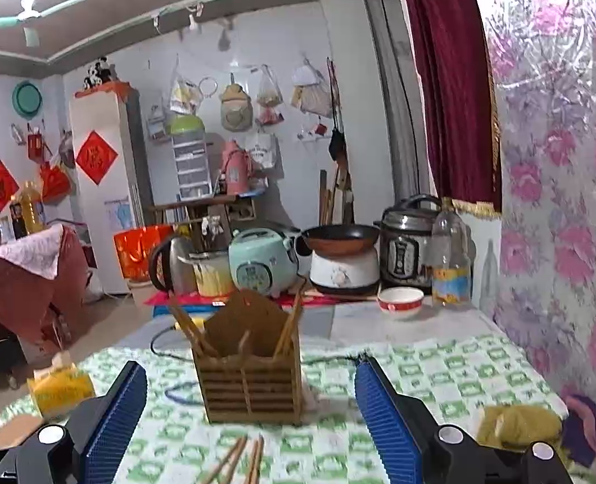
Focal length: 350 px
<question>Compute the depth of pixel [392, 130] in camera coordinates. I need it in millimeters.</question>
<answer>2357 mm</answer>
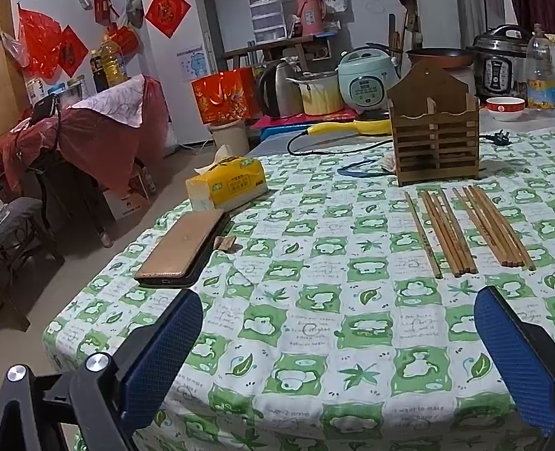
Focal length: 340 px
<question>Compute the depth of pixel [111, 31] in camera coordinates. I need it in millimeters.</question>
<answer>2428 mm</answer>
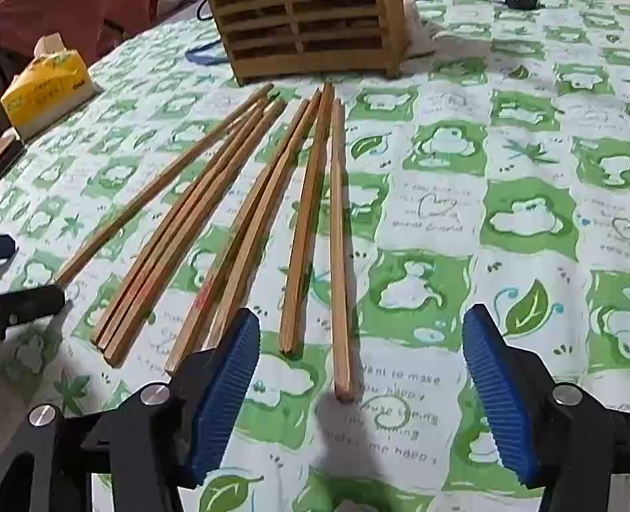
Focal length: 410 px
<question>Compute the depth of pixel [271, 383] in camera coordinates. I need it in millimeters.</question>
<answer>149 mm</answer>
